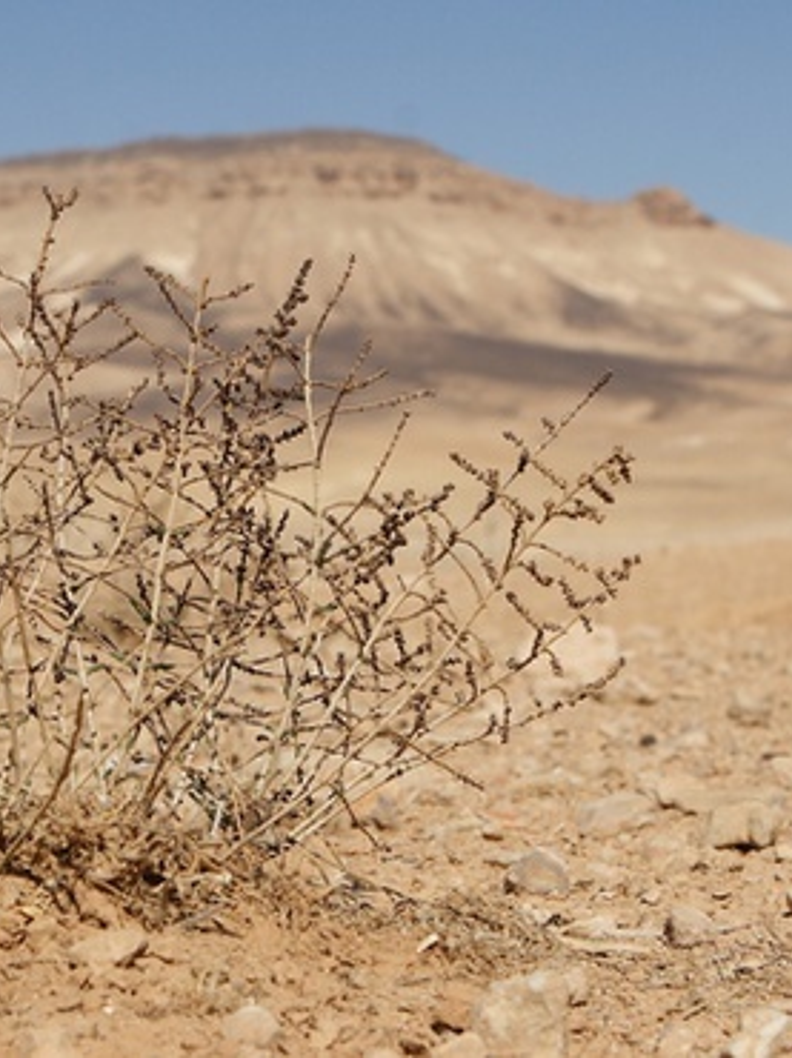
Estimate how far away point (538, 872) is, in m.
4.750
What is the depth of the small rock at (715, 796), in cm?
589.6
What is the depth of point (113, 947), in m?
3.541
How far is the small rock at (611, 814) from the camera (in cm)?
570.5
